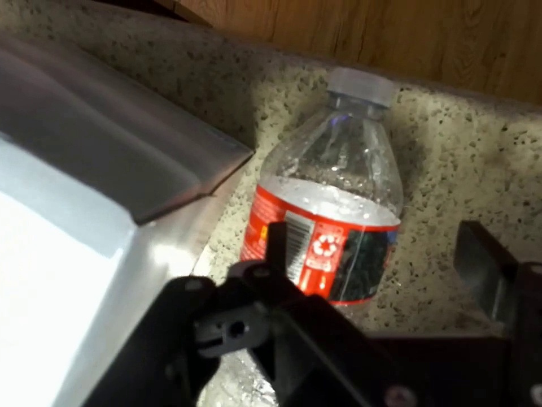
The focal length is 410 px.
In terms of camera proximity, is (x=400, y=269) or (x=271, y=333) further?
(x=400, y=269)

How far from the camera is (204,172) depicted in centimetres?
15.1

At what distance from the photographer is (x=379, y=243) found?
174 millimetres

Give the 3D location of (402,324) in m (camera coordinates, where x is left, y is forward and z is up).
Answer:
(-0.076, 0.234, -0.070)

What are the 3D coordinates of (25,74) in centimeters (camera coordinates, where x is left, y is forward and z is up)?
(7.7, 13.7, 4.1)

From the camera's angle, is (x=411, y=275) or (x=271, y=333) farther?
(x=411, y=275)

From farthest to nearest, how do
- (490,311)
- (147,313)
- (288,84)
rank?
1. (288,84)
2. (490,311)
3. (147,313)

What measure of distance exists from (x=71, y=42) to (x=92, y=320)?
177 millimetres

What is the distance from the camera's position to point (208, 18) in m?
1.04

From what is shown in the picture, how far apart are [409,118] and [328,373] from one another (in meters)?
0.17

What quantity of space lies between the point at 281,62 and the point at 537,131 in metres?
0.14

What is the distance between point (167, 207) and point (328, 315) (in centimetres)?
5.3

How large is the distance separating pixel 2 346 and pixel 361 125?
0.465ft

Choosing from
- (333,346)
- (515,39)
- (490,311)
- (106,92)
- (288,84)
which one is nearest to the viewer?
(333,346)

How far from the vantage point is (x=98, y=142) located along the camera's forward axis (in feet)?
0.39

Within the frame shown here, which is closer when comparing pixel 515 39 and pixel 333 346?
pixel 333 346

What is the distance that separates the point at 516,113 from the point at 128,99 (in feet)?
0.61

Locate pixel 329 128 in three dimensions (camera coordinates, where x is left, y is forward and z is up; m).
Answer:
(-0.025, 0.178, 0.033)

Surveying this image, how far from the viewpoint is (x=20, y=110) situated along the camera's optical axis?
11.4 cm

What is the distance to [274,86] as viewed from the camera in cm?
21.8

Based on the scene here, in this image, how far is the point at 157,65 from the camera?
0.23 m

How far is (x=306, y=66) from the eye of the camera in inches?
8.40

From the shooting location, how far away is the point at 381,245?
6.93 inches
